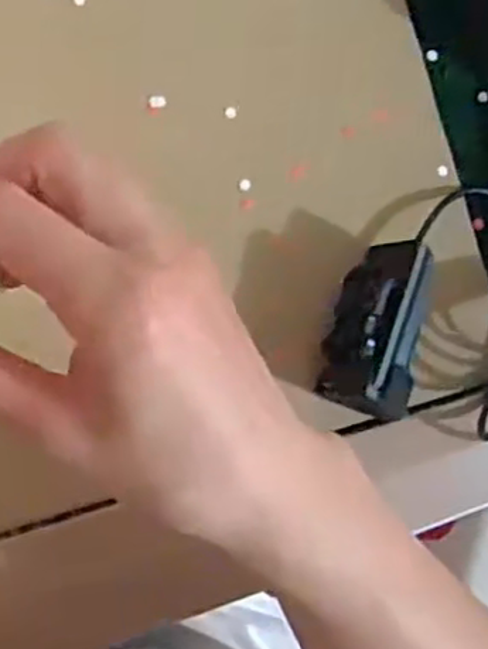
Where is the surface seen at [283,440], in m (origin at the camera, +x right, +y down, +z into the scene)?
(0.011, 0.034, 0.263)

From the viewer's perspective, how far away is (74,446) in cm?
24.4

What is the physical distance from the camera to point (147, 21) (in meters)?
0.42

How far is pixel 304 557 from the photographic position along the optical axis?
10.13 inches

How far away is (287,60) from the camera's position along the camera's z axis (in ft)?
1.44

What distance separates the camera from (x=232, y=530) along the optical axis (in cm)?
25.0

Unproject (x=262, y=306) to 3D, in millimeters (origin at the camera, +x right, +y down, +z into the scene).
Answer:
(8, -8, 419)

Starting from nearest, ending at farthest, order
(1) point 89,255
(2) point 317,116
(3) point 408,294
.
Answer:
(1) point 89,255 < (3) point 408,294 < (2) point 317,116

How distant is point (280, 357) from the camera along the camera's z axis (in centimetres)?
41.8

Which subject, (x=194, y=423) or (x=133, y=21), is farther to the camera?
(x=133, y=21)

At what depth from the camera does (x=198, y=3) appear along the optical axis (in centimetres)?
43.2

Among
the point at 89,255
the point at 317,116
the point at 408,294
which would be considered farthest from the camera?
the point at 317,116

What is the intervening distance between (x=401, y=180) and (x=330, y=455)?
0.20 metres

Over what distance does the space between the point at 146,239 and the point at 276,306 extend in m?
0.18

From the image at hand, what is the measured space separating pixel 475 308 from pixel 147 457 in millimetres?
244

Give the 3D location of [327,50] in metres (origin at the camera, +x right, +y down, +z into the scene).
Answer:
(0.039, -0.128, 0.443)

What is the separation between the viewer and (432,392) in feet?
1.41

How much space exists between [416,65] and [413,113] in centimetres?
2.3

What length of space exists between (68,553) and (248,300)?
139 mm

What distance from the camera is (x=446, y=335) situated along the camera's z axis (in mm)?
435

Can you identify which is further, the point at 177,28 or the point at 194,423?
the point at 177,28

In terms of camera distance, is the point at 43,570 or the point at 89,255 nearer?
the point at 89,255

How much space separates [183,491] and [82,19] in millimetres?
256
